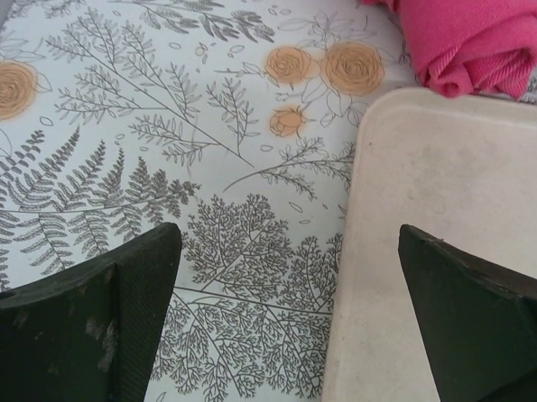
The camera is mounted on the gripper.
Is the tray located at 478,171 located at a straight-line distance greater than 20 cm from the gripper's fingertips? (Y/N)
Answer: N.
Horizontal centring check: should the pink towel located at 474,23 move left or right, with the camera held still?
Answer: Left.
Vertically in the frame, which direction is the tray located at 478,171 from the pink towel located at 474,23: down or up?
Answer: Down.
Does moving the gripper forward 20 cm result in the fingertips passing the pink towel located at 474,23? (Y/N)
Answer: Y.
